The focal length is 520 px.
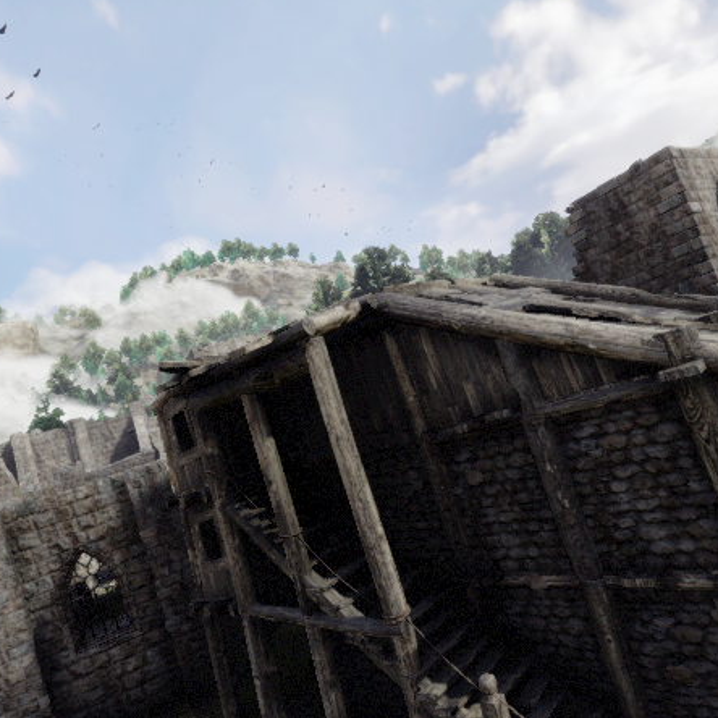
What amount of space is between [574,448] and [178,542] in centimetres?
1337

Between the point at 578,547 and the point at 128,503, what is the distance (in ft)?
46.2

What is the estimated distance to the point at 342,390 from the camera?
472 inches

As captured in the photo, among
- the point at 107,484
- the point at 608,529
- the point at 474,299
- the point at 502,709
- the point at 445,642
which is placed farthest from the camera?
the point at 107,484

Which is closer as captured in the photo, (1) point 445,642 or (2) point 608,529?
(2) point 608,529

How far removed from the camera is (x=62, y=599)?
612 inches

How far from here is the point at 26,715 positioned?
14342mm

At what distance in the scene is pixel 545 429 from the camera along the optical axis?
28.9ft

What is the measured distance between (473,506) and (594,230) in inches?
621

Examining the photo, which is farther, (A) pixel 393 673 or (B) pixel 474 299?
(B) pixel 474 299

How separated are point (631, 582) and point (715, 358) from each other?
3.48m

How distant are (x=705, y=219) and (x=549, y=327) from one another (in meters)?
14.5

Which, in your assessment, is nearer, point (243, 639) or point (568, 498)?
point (568, 498)

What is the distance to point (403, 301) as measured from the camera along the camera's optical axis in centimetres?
1048

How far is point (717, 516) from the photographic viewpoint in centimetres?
740

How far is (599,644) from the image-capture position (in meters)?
8.61

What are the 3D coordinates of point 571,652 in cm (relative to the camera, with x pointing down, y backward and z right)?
(515, -897, 370)

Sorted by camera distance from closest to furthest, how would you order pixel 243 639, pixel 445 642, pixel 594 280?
pixel 445 642 < pixel 243 639 < pixel 594 280

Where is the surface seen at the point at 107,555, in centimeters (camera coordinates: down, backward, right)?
(642, -1621, -820)

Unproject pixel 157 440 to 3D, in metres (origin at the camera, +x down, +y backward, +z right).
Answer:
(6.66, -40.64, -16.23)

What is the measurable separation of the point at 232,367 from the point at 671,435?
7.84 m

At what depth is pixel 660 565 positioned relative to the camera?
791cm

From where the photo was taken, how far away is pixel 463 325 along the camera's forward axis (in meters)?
9.59
